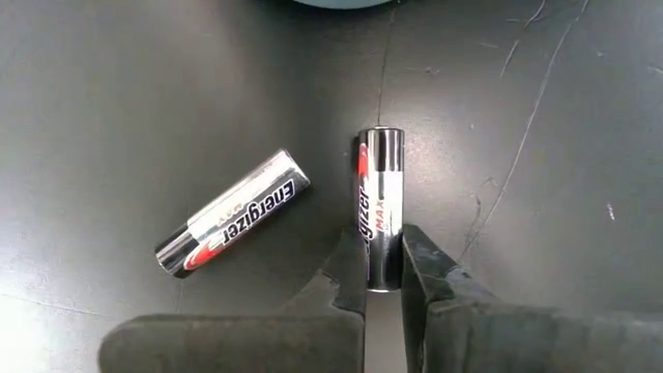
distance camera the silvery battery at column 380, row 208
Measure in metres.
0.098 metres.
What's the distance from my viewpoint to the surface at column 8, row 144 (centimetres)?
10.5 centimetres.
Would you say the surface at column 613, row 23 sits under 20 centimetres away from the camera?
Yes.
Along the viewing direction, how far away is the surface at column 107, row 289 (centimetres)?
10.8 centimetres.
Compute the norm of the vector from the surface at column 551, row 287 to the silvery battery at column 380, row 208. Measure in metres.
0.067 metres.
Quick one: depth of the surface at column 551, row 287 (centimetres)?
11.2 centimetres.
